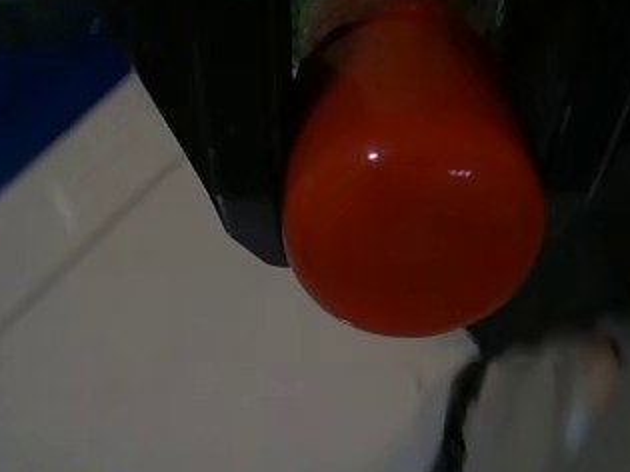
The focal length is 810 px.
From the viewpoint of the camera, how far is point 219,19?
0.07 meters

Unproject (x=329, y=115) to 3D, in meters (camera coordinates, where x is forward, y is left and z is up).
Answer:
(0.074, -0.001, 0.011)

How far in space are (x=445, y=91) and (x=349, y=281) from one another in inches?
0.75

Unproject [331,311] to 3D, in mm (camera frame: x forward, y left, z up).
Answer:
(79, -2, -7)

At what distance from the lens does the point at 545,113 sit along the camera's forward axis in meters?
0.07

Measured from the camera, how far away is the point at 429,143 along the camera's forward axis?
0.227 feet

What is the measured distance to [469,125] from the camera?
7.0cm

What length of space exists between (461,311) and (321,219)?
0.057ft

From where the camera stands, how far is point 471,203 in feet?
0.23

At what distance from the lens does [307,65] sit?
0.09m

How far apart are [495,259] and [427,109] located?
15 mm

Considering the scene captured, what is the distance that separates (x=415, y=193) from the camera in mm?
70

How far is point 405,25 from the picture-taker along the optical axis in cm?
8.5

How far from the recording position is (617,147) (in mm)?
75

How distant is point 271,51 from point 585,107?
2.7 cm

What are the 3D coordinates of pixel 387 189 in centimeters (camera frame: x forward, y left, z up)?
(7.0, -0.6, 0.4)

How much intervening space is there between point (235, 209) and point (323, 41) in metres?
0.02
